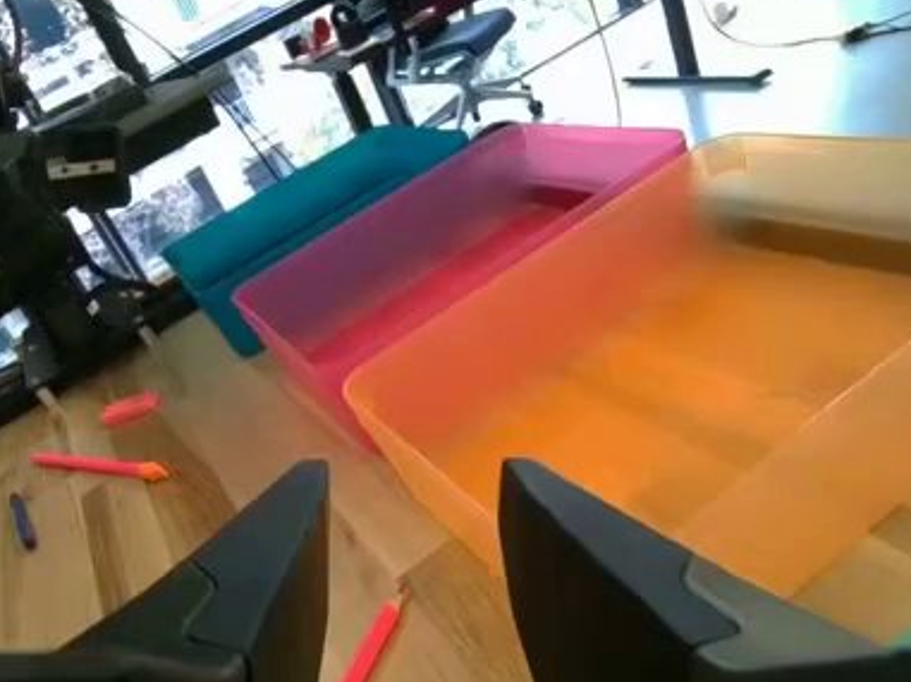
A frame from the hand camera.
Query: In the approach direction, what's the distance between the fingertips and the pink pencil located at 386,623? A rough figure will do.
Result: about 17 cm
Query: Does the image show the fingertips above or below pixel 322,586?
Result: above
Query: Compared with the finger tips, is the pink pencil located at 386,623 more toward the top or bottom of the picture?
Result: bottom
